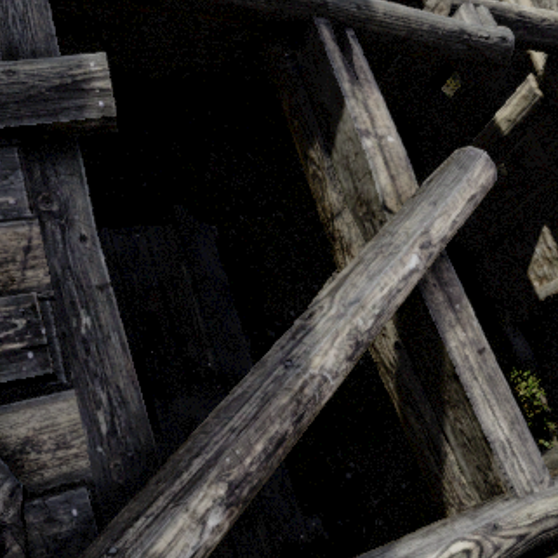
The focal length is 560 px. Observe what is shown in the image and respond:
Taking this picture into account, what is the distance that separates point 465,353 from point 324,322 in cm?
132

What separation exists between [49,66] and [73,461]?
7.65 ft

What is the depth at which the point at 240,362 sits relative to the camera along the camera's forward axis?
6559 mm

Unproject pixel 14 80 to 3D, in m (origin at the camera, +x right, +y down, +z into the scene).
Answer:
(-1.49, -1.09, 3.55)

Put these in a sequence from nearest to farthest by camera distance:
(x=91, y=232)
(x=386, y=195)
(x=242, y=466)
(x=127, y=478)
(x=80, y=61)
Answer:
1. (x=242, y=466)
2. (x=127, y=478)
3. (x=91, y=232)
4. (x=80, y=61)
5. (x=386, y=195)

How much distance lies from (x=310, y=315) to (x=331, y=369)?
15.0 inches

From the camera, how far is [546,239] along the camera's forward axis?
10.8m

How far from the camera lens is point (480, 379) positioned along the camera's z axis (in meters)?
3.73

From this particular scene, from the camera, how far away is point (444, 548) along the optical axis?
2881 millimetres

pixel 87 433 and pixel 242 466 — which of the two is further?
pixel 87 433

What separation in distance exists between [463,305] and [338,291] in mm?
1271

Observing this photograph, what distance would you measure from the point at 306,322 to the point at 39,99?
200 centimetres

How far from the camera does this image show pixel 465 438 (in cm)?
367

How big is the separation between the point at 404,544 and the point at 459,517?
47cm

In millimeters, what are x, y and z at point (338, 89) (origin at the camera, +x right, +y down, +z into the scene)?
(515, -1500, 4826)

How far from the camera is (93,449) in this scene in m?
2.68

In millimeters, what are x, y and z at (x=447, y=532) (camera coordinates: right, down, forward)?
(990, 1490, 2991)

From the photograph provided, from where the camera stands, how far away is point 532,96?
774 cm

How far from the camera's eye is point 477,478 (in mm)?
3594

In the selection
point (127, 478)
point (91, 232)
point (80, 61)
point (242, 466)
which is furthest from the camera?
point (80, 61)

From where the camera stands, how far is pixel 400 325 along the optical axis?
4.20 m

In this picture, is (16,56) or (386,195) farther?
(386,195)
